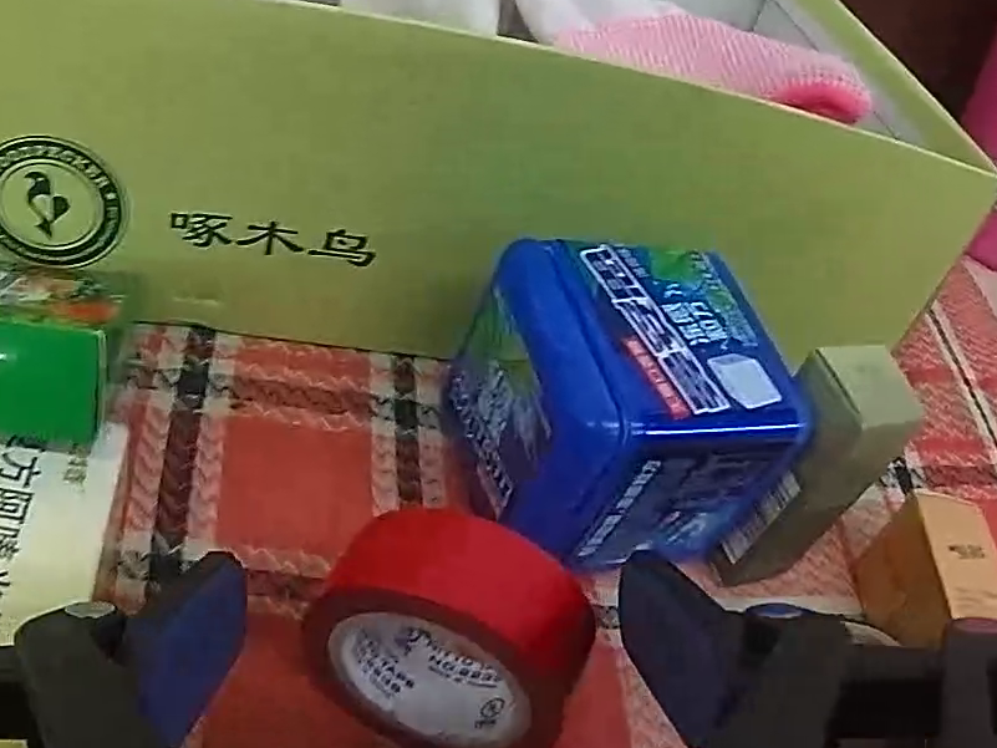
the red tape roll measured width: 4 cm
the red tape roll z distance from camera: 13 cm
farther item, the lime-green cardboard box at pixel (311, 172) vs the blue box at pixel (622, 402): the lime-green cardboard box
